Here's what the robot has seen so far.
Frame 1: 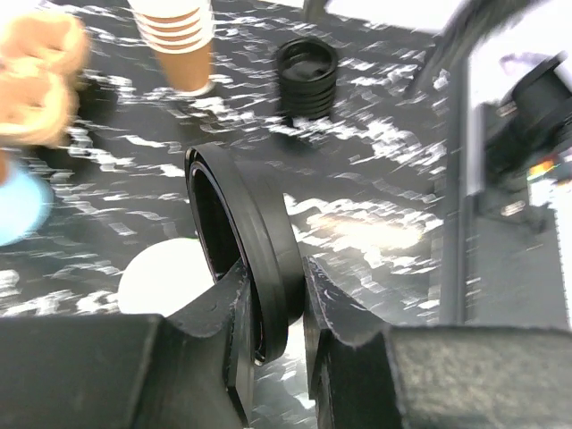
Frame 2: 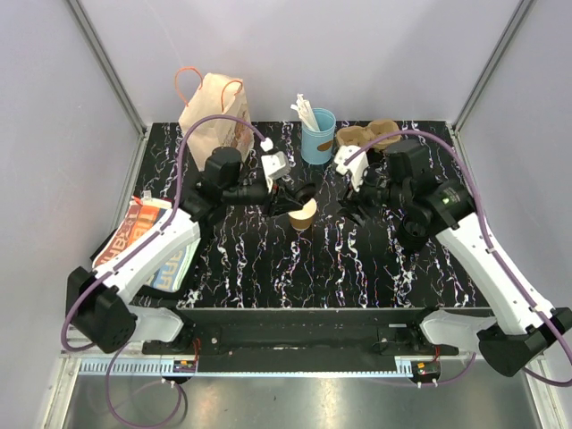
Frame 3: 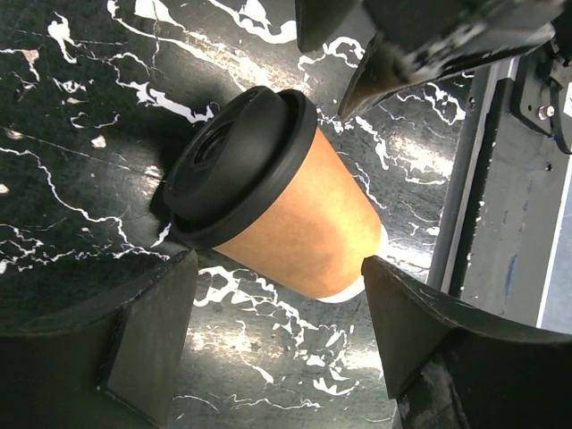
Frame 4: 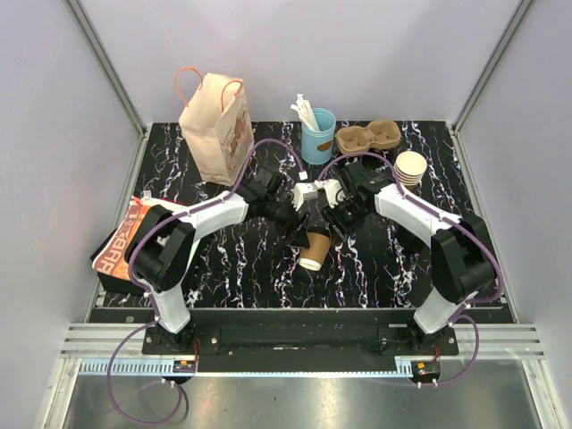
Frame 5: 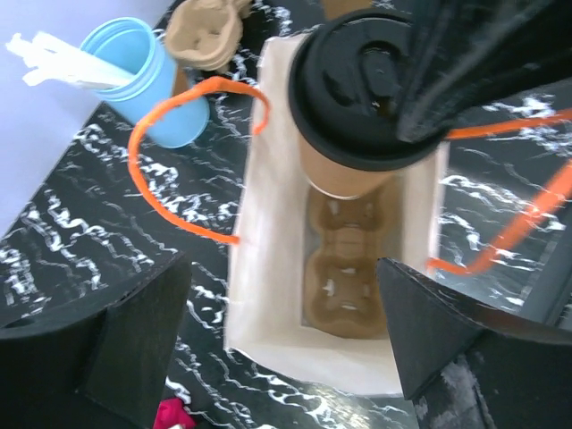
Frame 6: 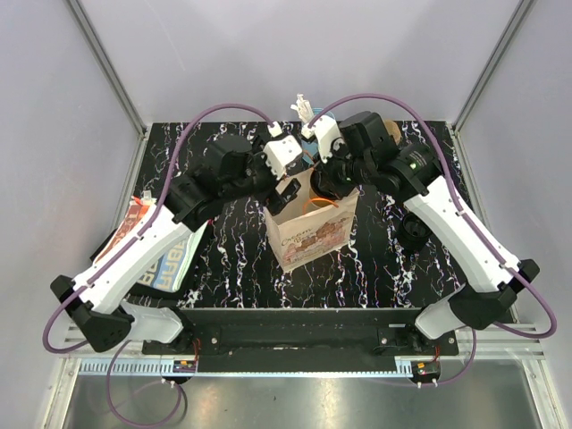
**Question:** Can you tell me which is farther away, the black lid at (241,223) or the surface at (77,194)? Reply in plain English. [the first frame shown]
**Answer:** Looking at the black lid at (241,223) and the surface at (77,194), the one further back is the surface at (77,194).

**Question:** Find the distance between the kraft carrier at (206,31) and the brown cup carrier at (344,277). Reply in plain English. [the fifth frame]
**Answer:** A straight line from the kraft carrier at (206,31) to the brown cup carrier at (344,277) would be 0.443 m long.

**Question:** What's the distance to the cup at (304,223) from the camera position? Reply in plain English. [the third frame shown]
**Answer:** The range from the camera to the cup at (304,223) is 0.149 m.

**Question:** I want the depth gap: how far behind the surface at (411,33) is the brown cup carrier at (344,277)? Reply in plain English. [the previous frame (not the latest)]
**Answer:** Measured from the camera, the brown cup carrier at (344,277) sits behind the surface at (411,33) by 0.340 m.

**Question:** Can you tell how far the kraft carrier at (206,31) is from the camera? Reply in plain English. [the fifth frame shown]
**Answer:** Relative to the camera, the kraft carrier at (206,31) sits at a depth of 0.558 m.

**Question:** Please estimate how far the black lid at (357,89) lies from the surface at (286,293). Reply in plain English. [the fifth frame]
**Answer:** The segment joining the black lid at (357,89) and the surface at (286,293) has a length of 0.236 m.

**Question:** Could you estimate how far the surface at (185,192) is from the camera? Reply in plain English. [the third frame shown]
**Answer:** The distance from the camera to the surface at (185,192) is 0.147 m.

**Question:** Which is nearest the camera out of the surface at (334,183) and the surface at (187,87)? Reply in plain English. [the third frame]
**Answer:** Of the two, the surface at (334,183) and the surface at (187,87), the one nearest the camera is the surface at (334,183).

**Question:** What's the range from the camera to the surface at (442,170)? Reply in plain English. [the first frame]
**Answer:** Seen from the camera, the surface at (442,170) lies at a depth of 0.488 m.

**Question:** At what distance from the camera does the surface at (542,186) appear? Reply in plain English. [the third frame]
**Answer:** The surface at (542,186) is at a depth of 0.348 m.

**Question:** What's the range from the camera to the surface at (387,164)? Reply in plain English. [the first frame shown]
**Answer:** The depth of the surface at (387,164) is 0.488 m.

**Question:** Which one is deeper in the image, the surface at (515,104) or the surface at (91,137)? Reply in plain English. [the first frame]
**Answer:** Of the two, the surface at (91,137) and the surface at (515,104), the farther is the surface at (91,137).

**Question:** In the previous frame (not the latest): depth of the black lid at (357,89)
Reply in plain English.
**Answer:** The camera is separated from the black lid at (357,89) by 0.162 m.

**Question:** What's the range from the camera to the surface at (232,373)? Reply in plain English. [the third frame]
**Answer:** From the lens, the surface at (232,373) is about 0.219 m away.

